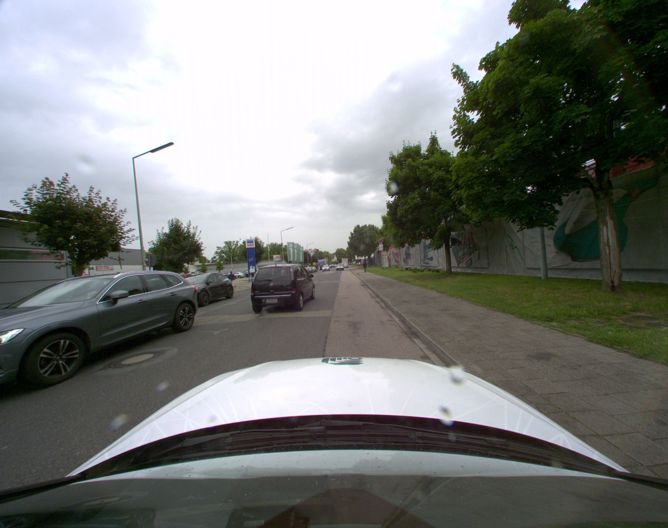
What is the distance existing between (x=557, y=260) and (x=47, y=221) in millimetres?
22654

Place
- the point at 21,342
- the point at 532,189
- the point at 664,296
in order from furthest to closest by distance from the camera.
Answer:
the point at 532,189, the point at 664,296, the point at 21,342

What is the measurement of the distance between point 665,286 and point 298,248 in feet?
173

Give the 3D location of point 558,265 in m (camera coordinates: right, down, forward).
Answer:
(9.20, 0.11, 10.47)

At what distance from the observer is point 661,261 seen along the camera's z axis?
702cm

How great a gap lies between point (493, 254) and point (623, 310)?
10732mm

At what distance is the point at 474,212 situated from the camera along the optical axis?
25.8 feet

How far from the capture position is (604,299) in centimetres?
574

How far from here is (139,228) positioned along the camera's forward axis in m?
14.0

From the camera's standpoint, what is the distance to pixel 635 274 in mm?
7696

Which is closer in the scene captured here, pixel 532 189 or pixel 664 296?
pixel 664 296

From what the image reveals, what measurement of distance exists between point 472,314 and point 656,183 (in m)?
6.74

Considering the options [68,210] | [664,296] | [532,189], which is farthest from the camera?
[68,210]

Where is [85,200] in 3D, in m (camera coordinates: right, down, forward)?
(-12.63, -3.04, 12.49)

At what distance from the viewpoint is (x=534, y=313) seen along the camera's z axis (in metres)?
5.17

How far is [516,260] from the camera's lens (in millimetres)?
13078

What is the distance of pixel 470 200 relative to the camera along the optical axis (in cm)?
775

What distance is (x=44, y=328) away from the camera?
143 inches

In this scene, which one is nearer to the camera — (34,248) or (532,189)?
(532,189)

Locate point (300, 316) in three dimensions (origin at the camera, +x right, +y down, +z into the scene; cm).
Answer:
(-117, 164, 772)

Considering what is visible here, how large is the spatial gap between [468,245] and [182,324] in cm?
1777

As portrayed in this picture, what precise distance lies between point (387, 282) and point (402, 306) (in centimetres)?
836

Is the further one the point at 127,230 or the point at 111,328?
the point at 127,230
